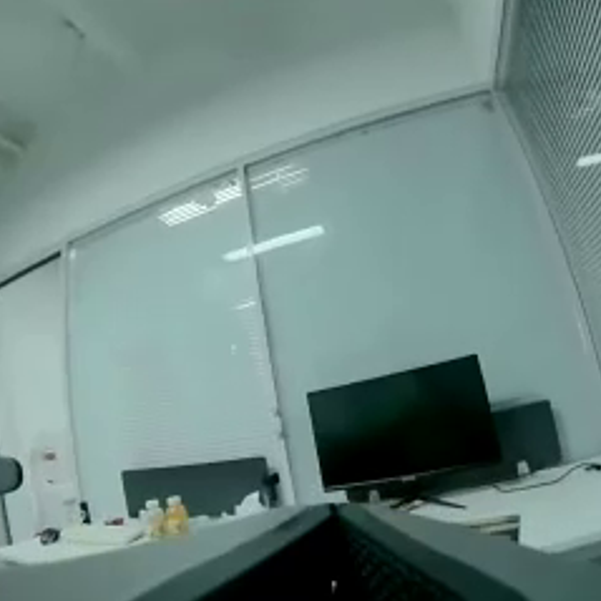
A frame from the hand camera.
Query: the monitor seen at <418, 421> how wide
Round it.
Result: The monitor seen at <418, 421> is approximately 33 centimetres in width.
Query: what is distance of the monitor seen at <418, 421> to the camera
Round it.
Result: From where the picture was taken, the monitor seen at <418, 421> is about 118 centimetres away.
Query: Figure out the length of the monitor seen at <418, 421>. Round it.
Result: In the real world, the longest dimension of the monitor seen at <418, 421> is about 59 centimetres.
